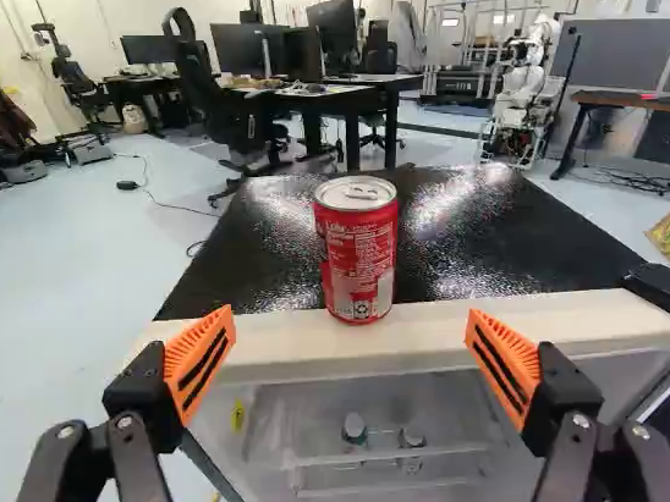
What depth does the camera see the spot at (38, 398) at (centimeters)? 105.3
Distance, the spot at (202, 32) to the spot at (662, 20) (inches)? 236.1
